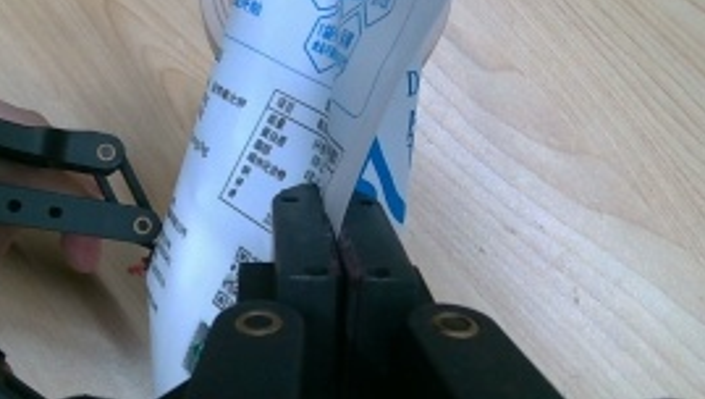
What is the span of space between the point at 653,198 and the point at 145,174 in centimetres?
23.6

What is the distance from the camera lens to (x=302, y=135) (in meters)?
0.139

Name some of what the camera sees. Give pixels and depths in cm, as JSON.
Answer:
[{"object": "pouch", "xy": [297, 95], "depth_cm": 13.9}]

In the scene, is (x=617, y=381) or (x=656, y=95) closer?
(x=617, y=381)

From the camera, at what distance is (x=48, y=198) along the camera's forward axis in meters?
0.142

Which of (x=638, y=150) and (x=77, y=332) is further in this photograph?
(x=638, y=150)

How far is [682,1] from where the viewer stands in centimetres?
30.0

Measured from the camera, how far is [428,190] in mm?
270

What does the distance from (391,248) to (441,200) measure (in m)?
0.182

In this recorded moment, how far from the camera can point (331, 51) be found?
0.134 meters

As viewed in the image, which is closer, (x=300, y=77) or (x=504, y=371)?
(x=504, y=371)

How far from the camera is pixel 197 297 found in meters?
0.143

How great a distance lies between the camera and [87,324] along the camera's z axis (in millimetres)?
241

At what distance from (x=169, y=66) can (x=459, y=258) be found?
0.162 m

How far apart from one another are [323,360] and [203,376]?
0.025 metres

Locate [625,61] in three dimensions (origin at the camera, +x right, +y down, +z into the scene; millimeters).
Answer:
(128, -65, 292)

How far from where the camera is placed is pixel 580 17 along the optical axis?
29.2 cm

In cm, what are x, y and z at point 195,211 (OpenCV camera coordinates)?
(-4.2, 0.3, 14.9)
